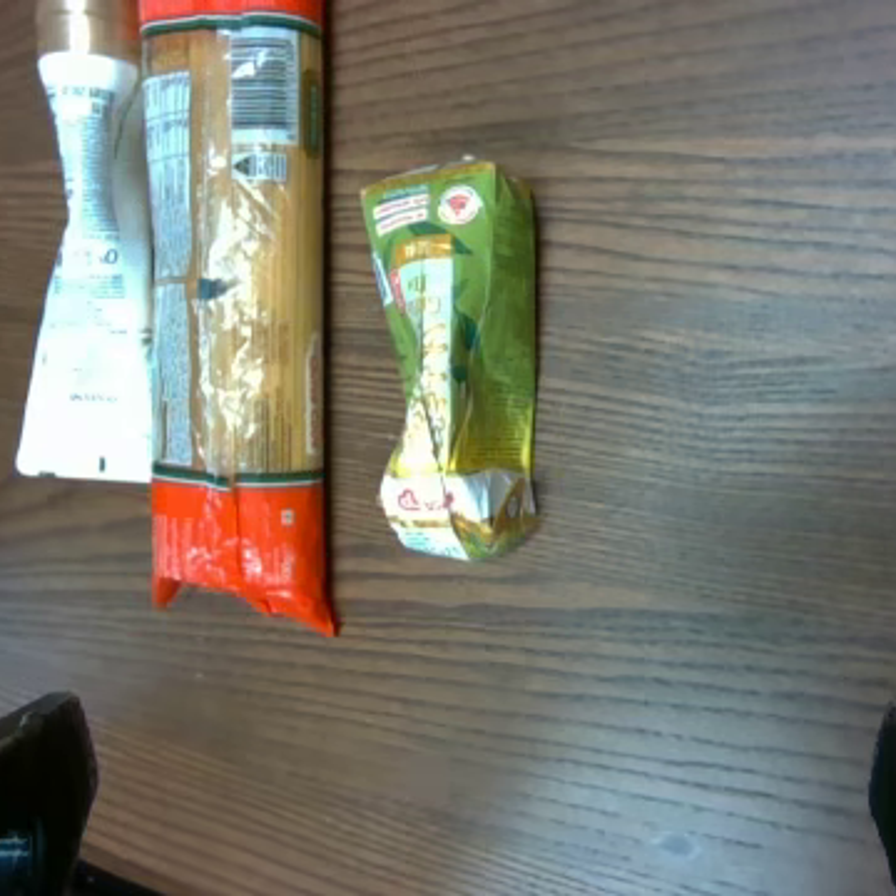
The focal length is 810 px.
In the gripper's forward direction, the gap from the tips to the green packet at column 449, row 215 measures 21 cm.
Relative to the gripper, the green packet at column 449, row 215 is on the left.
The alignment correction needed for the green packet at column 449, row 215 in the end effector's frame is 1 cm to the left and 3 cm up.
